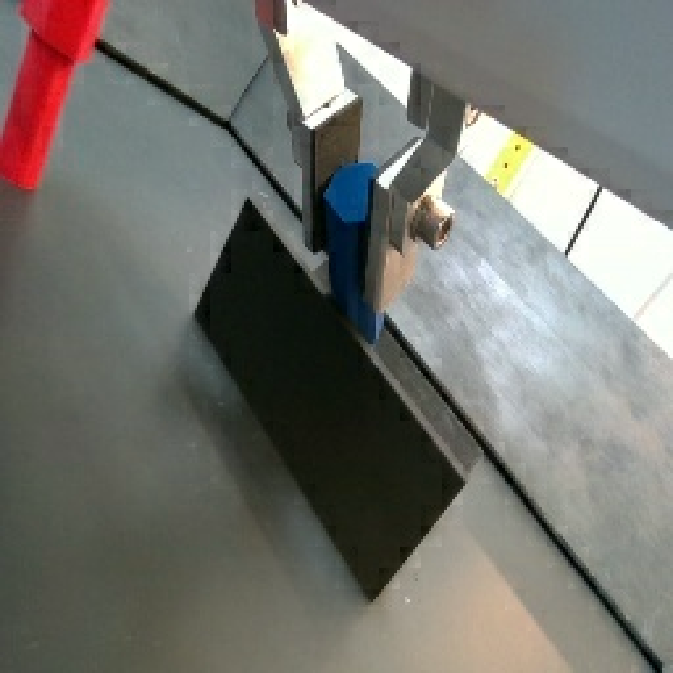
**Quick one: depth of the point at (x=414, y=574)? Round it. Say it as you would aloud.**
Seventeen centimetres.

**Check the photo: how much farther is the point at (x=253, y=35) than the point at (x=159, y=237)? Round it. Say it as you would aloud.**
Thirty-one centimetres.

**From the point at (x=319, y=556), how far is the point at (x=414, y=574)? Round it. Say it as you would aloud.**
Five centimetres.

